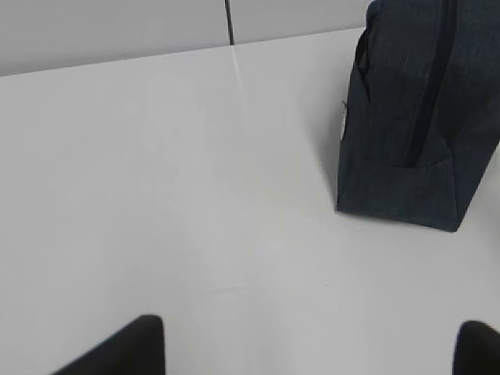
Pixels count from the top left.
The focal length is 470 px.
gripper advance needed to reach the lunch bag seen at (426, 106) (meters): 0.26
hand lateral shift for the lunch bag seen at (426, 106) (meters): right by 0.09
